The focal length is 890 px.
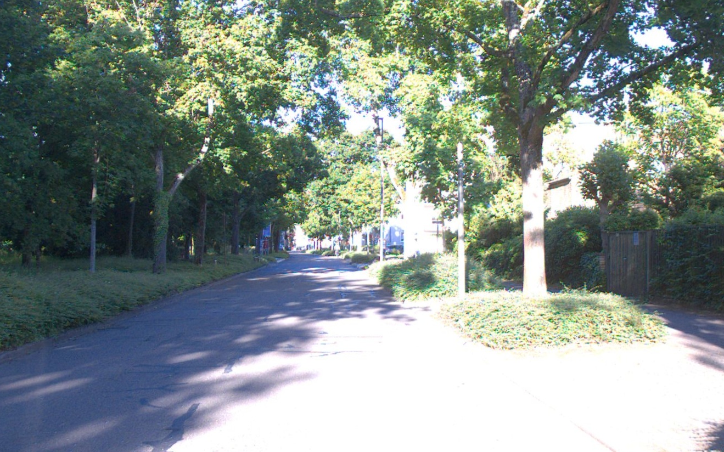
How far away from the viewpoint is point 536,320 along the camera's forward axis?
1334 centimetres

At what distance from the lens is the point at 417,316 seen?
67.8 feet

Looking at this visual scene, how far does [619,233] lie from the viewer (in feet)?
79.0

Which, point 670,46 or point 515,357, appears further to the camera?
point 670,46

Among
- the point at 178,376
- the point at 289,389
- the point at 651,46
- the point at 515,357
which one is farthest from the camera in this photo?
the point at 651,46

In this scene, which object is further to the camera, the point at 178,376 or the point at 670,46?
the point at 670,46

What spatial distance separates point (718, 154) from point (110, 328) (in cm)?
1720

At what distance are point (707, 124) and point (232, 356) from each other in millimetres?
20631

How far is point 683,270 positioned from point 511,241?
1570cm

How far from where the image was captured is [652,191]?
89.0 ft

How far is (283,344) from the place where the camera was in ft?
47.6

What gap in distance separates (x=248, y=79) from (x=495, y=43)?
16.8 metres

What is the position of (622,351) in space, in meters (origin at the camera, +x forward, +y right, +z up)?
(12.28, 3.61, -1.67)

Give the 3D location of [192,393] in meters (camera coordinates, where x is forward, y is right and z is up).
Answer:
(9.67, -1.86, -1.75)

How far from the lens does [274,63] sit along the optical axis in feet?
108

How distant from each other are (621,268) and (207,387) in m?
16.4

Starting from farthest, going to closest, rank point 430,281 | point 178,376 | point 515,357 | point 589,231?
1. point 589,231
2. point 430,281
3. point 515,357
4. point 178,376

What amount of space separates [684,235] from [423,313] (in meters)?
6.07

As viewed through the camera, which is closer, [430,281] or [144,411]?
[144,411]

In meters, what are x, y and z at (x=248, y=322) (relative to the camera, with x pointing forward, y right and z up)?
(18.11, -2.32, -1.89)

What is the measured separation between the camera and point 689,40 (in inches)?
576

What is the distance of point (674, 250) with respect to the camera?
20054mm

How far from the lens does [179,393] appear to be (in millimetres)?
9658
